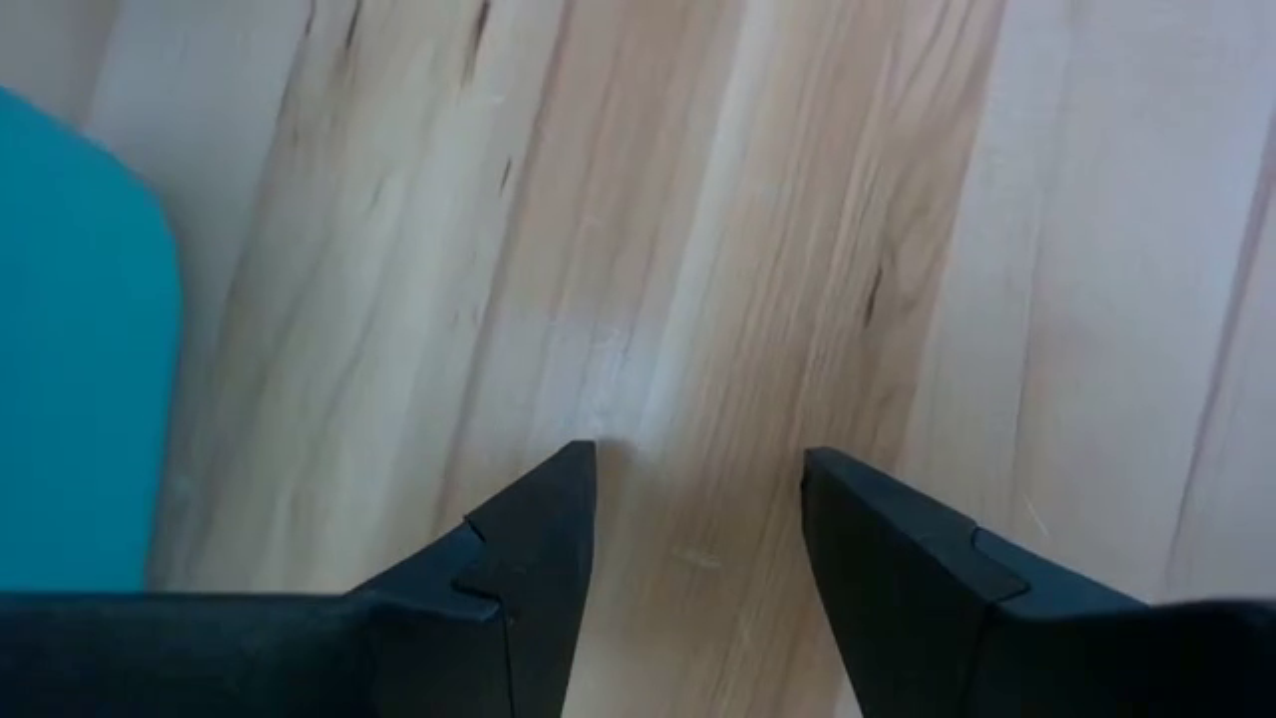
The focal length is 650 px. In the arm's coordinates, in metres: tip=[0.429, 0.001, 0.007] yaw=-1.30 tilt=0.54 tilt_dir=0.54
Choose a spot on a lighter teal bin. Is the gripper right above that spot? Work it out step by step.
Lighter teal bin: at (90, 292)
Going straight down, the gripper lands at: (703, 477)
Error right in the image: about -0.088 m
Error up in the image: about 0.027 m
Image right, in the arm's axes = (cos(yaw), sin(yaw)) = (cos(-1.30), sin(-1.30)) = (0.267, -0.964)
Image up, in the arm's axes = (-sin(yaw), cos(yaw)) = (0.964, 0.267)
Move = error right * image right + error up * image up = -0.088 * (0.267, -0.964) + 0.027 * (0.964, 0.267) = (0.003, 0.092) m
Target = tip + move = (0.429, 0.001) + (0.003, 0.092) = (0.432, 0.093) m
Length of the move = sqrt(0.003^2 + 0.092^2) = 0.092 m
Lined up (within 0.02 m)? 0.092 >= 0.02, so no
